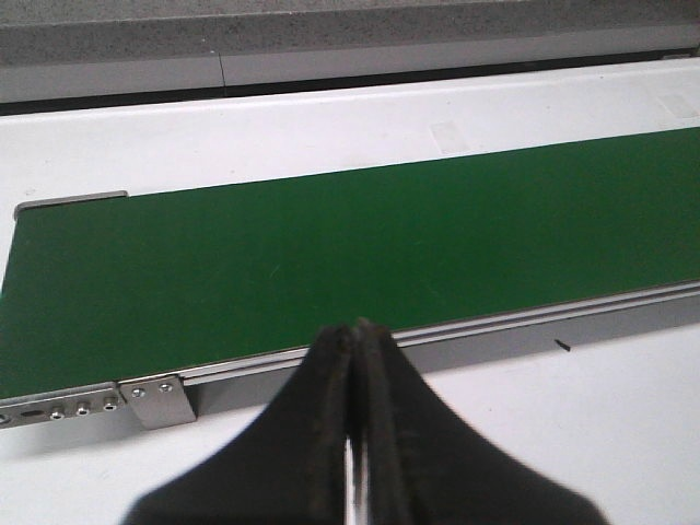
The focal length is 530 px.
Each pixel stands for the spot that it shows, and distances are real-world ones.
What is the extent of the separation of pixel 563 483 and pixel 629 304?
0.422 ft

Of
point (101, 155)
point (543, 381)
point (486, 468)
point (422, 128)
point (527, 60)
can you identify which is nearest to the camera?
point (486, 468)

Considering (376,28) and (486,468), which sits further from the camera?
(376,28)

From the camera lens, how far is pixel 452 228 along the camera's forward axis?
39.7cm

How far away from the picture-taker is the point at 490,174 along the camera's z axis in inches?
17.08

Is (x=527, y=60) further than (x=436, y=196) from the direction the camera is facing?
Yes

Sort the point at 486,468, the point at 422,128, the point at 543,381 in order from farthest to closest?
1. the point at 422,128
2. the point at 543,381
3. the point at 486,468

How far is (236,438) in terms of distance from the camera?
0.241 feet

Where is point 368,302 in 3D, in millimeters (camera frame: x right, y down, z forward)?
(11, 42, 353)

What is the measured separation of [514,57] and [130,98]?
1.428ft

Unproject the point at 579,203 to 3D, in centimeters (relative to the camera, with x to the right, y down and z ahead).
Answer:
(17.6, -2.7, 41.6)

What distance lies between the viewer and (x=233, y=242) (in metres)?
0.380

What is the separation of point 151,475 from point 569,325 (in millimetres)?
323

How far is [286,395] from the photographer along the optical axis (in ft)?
0.283

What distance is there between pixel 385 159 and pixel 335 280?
215mm

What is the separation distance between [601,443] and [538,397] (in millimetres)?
48

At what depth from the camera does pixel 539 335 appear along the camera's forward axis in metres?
0.423

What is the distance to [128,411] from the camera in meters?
0.370

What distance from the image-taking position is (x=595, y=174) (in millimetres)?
438

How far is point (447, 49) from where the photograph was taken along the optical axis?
23.62 inches

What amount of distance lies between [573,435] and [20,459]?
1.208 feet

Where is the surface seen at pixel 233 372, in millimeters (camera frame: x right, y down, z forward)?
(-72, 83, 332)

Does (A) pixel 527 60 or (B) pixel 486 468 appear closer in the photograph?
(B) pixel 486 468
